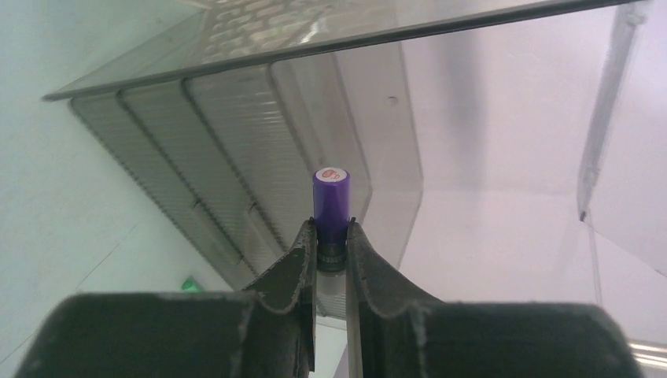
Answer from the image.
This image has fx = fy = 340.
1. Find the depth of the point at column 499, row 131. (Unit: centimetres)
Approximately 44.8 centimeters.
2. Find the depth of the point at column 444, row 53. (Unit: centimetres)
Approximately 42.3 centimeters.
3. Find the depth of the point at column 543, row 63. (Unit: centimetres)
Approximately 38.7 centimeters.
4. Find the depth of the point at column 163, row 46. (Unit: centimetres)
Approximately 26.5 centimeters.
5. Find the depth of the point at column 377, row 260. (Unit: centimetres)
Approximately 9.9 centimeters.
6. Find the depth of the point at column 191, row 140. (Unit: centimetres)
Approximately 18.9 centimeters.
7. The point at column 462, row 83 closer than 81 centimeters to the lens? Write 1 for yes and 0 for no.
1
